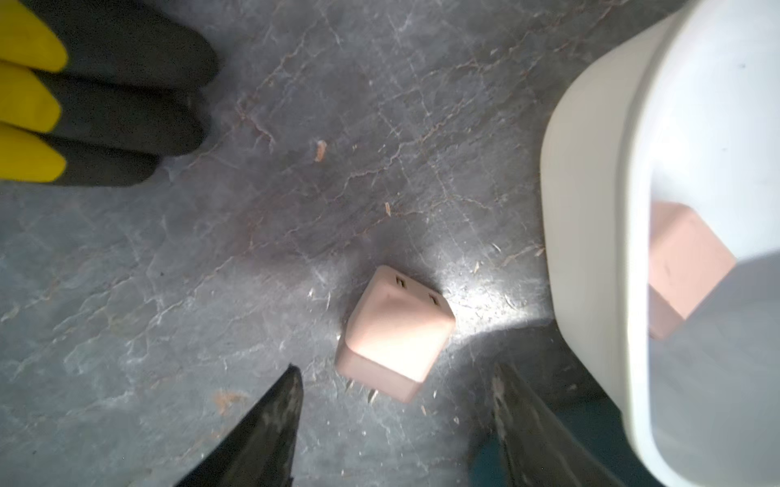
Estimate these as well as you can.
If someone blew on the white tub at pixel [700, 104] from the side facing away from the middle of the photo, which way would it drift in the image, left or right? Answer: Left
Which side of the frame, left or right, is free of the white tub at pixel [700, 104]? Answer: Left
